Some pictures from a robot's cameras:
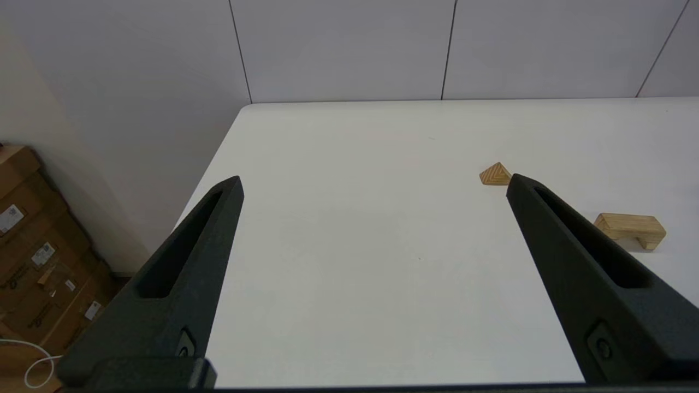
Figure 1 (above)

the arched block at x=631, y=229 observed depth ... 394 millimeters.
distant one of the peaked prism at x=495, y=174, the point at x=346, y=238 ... The peaked prism at x=495, y=174.
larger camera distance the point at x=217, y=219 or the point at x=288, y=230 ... The point at x=288, y=230.
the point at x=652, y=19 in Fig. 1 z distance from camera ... 615 millimeters.
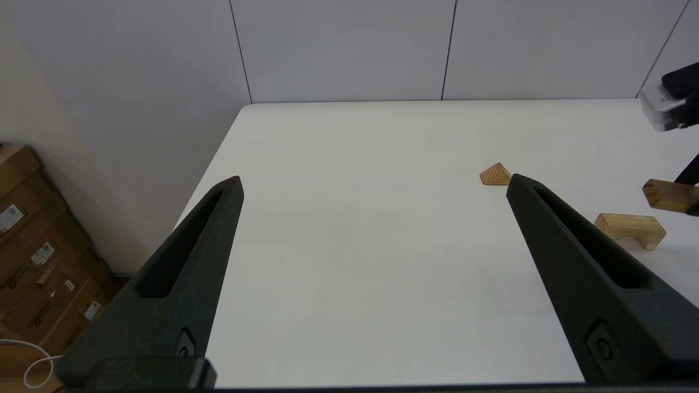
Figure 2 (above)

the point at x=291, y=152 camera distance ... 589 millimeters.
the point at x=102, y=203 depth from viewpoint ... 1046 millimeters.
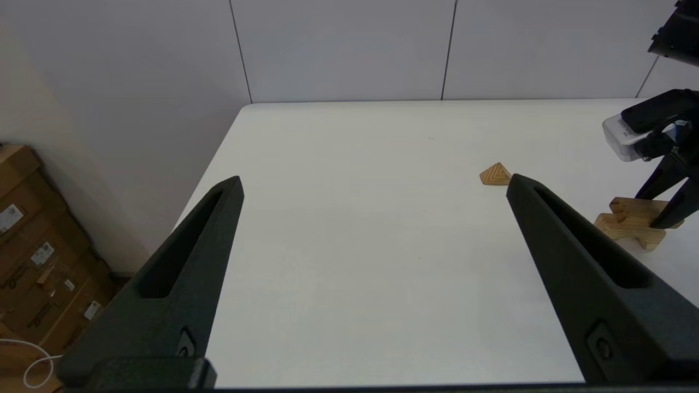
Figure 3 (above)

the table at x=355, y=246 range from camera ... 428 millimeters.
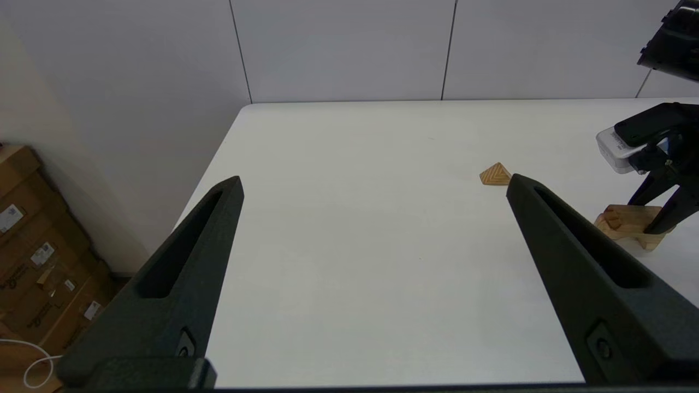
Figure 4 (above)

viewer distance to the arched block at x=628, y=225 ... 390 millimeters.
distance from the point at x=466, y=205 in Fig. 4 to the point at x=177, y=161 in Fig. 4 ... 700 millimeters.
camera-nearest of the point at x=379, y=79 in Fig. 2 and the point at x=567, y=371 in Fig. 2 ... The point at x=567, y=371 in Fig. 2.
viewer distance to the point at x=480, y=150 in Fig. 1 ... 580 millimeters.
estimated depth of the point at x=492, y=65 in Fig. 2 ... 673 millimeters.
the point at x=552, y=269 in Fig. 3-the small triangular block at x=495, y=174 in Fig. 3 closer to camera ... The point at x=552, y=269 in Fig. 3.
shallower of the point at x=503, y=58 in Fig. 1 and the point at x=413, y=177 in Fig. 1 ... The point at x=413, y=177 in Fig. 1.
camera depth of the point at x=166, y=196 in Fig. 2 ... 935 millimeters.
